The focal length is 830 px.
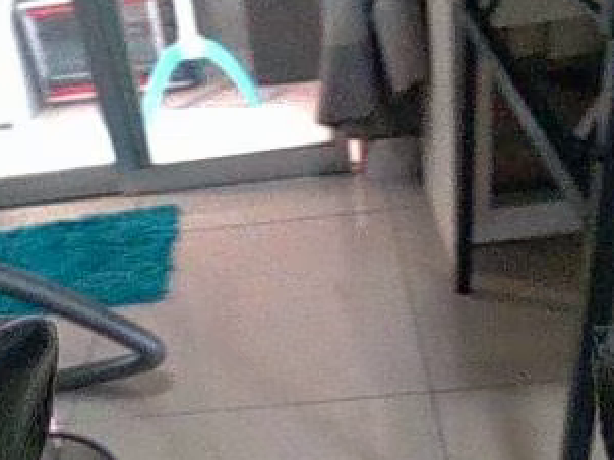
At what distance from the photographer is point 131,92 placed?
1689 millimetres

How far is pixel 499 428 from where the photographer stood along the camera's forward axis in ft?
3.583

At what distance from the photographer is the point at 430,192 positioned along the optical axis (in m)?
1.561

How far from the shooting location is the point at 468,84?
120.3 centimetres

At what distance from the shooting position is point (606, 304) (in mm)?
747

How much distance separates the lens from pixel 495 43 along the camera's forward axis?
1.017 meters

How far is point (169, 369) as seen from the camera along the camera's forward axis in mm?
1267

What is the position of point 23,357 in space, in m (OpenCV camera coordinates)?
(-0.030, 0.014, 0.086)

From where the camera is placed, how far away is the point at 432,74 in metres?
1.434

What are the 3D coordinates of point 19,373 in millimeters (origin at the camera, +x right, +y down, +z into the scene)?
(-29, 15, 82)

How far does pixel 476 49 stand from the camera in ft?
3.829
